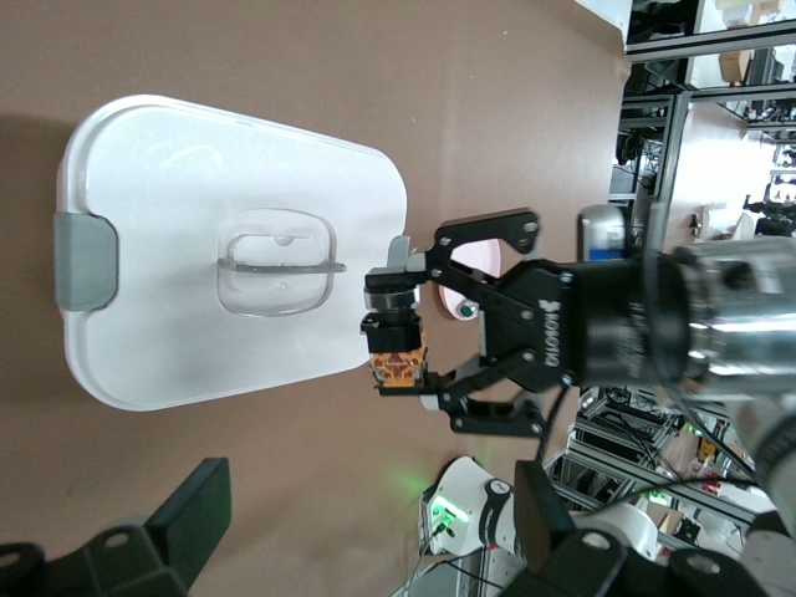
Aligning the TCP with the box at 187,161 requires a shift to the left.
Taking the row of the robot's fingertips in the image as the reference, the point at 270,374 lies above it.
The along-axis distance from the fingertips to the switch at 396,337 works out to 14.5cm.
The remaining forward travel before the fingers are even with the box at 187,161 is 20.8cm.
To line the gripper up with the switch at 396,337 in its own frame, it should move 0.6cm right and 2.8cm up.
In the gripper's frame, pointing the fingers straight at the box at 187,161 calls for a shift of 15.0cm left and 15.1cm up.
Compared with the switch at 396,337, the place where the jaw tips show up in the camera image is lower.
